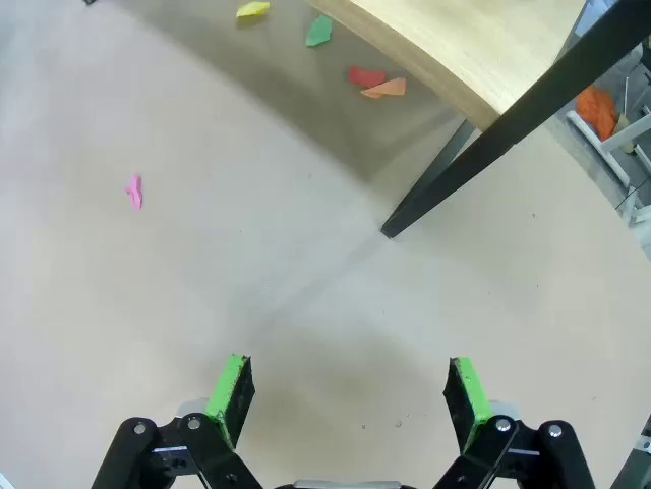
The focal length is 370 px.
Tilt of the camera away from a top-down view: 12 degrees
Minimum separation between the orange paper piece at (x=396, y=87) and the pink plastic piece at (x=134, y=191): 18.9 cm
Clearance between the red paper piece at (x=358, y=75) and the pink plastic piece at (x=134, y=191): 18.6 cm
